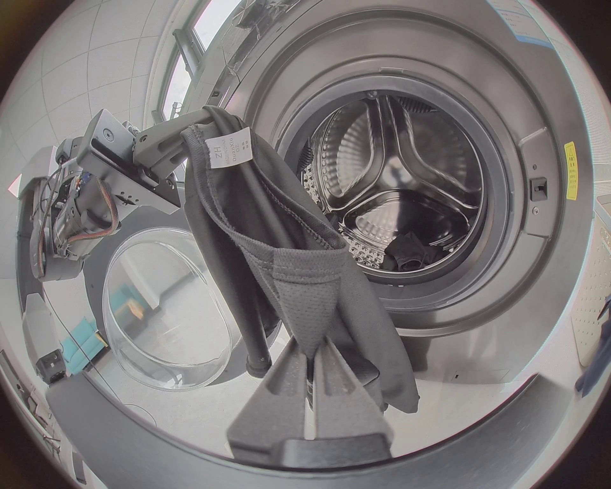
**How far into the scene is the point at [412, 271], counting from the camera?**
27.0 centimeters or so.

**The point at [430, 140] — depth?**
Somewhere near 29.6 centimeters.

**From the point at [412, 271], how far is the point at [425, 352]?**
Roughly 17.3 centimeters.

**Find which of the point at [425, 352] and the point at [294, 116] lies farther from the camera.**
Probably the point at [425, 352].

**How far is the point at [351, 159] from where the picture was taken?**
Its depth is about 43.5 centimeters.

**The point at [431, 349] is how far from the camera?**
About 23.1 centimeters.

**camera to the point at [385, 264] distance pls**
Its depth is about 35.3 centimeters.

